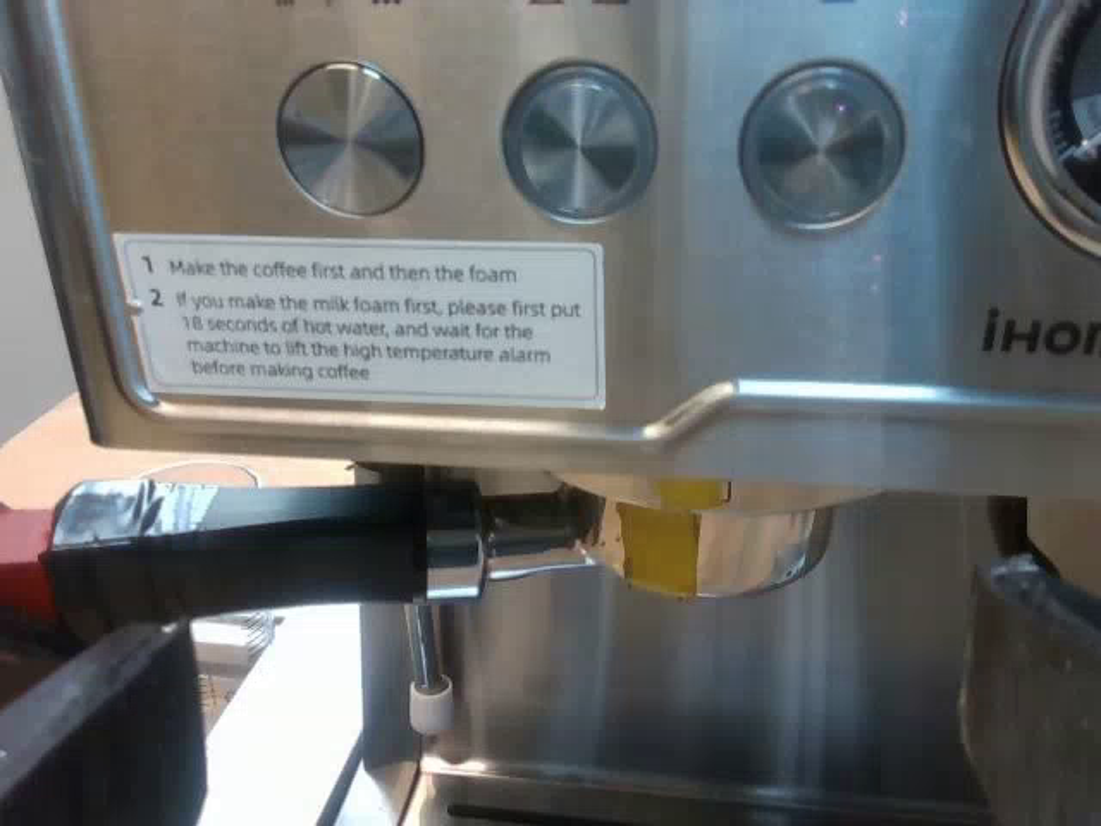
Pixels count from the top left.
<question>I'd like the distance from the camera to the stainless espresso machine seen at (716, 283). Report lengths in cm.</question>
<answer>Maybe 14.4 cm.</answer>
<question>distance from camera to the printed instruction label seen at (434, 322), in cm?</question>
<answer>Somewhere near 15.2 cm.</answer>
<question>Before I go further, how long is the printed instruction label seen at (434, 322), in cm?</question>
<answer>close to 7.0 cm</answer>
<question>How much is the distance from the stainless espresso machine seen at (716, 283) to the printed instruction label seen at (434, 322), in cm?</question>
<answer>About 4.1 cm.</answer>
